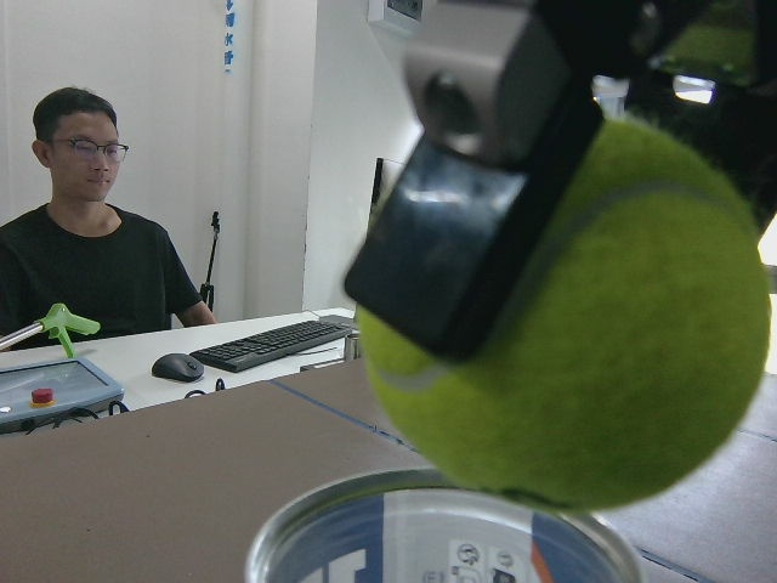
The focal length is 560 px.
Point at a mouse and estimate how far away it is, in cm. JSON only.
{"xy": [182, 367], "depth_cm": 110.6}
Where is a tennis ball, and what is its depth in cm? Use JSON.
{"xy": [619, 367], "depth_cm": 7.2}
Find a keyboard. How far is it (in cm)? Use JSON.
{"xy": [238, 355], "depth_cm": 122.6}
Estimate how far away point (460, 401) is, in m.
0.08
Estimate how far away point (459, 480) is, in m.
0.09
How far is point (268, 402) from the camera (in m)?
0.75
